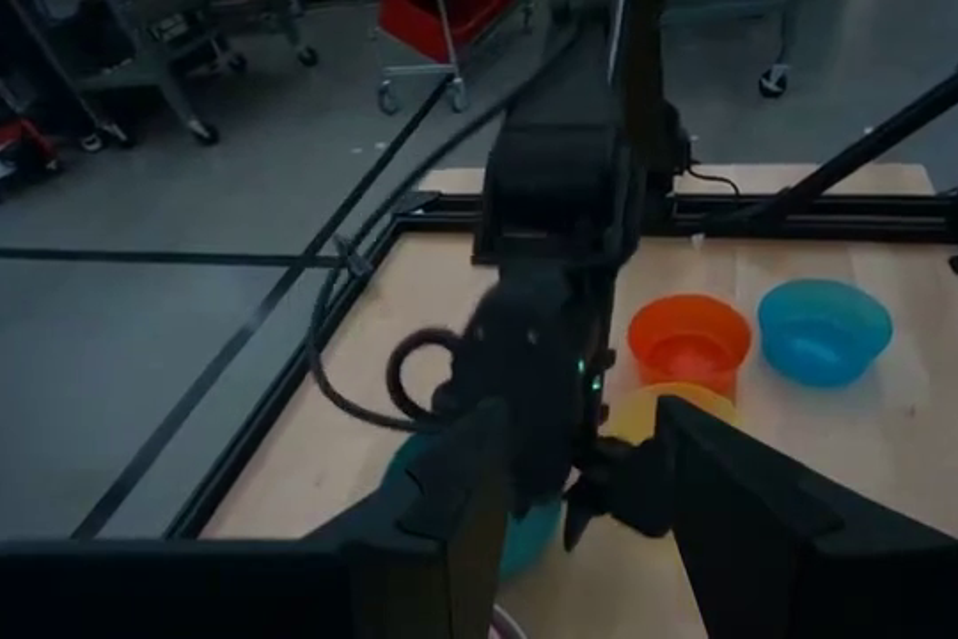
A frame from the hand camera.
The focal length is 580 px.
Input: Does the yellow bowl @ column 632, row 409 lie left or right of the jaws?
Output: right
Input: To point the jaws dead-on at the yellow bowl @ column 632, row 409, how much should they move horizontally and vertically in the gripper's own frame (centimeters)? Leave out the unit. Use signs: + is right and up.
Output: [7.5, -19.2]
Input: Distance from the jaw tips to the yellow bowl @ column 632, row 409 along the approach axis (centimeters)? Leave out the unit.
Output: 36.4
